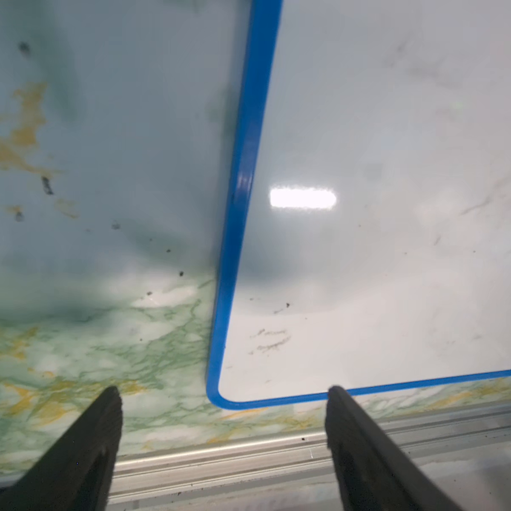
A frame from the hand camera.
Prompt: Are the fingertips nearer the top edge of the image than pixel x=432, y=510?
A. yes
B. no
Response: A

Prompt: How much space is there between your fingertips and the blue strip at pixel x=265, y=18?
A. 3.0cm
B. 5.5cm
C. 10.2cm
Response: C

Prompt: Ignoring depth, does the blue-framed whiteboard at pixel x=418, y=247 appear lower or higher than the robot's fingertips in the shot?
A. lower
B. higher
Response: B

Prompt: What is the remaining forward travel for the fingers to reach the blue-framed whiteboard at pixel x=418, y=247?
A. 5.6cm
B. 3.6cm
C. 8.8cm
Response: B

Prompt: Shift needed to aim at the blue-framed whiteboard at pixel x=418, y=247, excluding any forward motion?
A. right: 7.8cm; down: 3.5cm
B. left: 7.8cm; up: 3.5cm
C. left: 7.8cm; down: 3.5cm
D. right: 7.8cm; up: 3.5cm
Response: D

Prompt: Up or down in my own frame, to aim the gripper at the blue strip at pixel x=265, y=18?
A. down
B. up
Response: B

